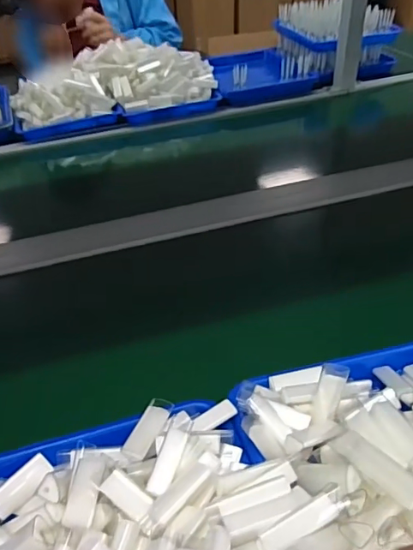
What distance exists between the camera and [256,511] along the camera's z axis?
33.0 centimetres

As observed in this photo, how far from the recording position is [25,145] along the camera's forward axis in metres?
1.134

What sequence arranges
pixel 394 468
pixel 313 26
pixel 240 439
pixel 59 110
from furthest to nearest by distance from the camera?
pixel 313 26 > pixel 59 110 > pixel 240 439 > pixel 394 468

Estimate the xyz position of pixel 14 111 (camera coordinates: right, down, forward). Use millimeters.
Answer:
(-446, -367, 1182)

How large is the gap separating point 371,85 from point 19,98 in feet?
2.766

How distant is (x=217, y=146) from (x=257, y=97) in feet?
0.646

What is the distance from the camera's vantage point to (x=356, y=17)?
1185mm

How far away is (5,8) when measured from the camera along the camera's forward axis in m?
1.315

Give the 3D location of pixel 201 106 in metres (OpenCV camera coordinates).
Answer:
(-0.014, -0.380, 1.211)

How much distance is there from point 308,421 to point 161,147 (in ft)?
3.346

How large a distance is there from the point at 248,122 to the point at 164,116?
0.685 feet

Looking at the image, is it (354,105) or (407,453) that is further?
(354,105)

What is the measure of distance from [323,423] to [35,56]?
141.1 centimetres

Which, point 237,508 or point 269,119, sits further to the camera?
point 269,119

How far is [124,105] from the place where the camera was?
3.874 ft

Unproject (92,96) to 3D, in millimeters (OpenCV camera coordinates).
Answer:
(-261, -395, 1178)

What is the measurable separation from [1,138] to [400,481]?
1106 mm

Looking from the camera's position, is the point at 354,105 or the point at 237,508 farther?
the point at 354,105

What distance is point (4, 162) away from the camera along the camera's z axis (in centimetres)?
114.5

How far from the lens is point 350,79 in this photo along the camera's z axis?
4.115ft

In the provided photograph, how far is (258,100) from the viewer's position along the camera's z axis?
4.060ft

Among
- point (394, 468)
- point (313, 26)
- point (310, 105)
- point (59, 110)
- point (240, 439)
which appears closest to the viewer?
point (394, 468)

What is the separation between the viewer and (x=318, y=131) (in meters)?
1.359
